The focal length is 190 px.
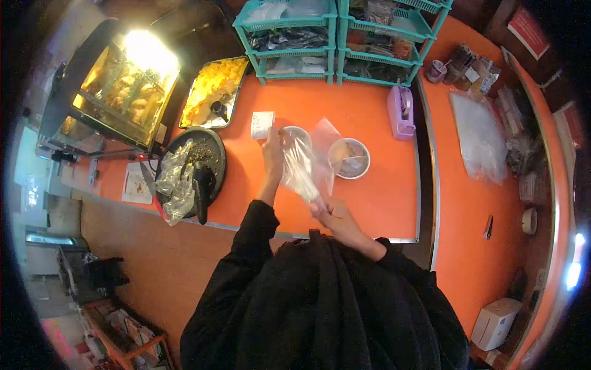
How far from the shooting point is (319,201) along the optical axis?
0.31 meters

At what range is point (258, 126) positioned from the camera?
61.8 centimetres

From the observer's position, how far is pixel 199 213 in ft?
1.73

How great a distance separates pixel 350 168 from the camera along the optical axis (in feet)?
1.79

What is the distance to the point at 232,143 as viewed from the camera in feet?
2.21

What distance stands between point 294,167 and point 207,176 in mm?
367

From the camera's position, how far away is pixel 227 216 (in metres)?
0.62

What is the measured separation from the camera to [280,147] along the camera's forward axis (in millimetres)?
401

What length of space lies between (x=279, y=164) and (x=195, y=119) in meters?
0.54

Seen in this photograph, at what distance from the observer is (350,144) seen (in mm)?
555

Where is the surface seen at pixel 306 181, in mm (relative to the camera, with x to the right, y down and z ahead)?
(14, -18, 333)

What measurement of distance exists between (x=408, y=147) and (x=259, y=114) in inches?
21.53

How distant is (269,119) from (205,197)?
1.120 feet

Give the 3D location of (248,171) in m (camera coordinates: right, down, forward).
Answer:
(-0.176, -0.070, 0.643)

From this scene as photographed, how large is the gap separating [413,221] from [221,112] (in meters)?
0.83

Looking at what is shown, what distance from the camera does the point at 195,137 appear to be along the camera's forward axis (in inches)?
25.52

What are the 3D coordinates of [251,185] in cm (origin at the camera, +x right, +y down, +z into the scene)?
(-16.3, -2.1, 63.5)
